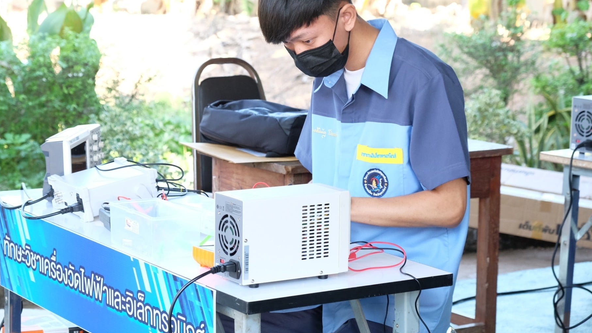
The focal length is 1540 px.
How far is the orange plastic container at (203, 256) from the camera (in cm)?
336.7
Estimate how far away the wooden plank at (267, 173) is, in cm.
567.2
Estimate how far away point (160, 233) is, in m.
3.627
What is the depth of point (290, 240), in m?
3.064
